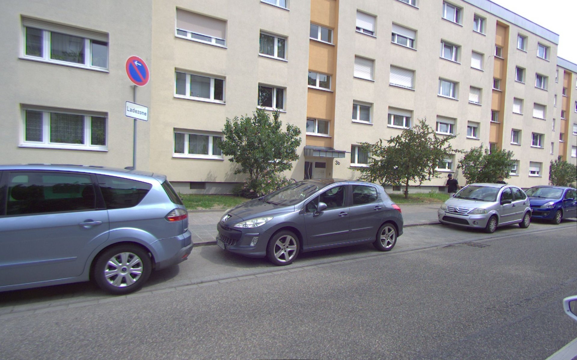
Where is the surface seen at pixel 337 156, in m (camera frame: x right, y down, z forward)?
(2.98, -1.55, 18.68)

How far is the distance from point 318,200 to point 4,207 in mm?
4312

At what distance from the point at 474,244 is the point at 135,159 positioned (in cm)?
1144

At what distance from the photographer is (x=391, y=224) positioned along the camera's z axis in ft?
22.2

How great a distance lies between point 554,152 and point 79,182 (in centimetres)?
4860

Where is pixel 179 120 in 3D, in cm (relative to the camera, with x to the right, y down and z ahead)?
(-538, -288, 1433)

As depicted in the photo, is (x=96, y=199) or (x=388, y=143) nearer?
(x=96, y=199)

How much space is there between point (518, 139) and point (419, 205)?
20.6 meters

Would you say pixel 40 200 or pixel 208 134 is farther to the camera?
pixel 208 134

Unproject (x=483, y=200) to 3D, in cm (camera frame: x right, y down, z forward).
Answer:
(621, 57, 953)

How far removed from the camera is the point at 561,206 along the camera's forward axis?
12185 millimetres

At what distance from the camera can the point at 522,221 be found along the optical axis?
10738 millimetres

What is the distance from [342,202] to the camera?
5970mm

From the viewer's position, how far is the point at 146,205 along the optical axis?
402cm

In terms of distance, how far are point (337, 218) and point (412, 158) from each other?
1247cm

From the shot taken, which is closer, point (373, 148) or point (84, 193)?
point (84, 193)

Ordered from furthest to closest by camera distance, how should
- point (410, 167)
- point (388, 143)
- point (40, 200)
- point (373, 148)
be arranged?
point (388, 143), point (373, 148), point (410, 167), point (40, 200)

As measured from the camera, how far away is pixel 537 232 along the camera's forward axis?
9.17 metres

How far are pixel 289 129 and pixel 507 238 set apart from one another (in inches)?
454

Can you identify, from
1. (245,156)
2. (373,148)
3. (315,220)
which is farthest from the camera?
(373,148)

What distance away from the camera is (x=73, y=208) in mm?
3595

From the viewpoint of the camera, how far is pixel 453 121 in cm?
2389

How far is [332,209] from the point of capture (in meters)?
5.79
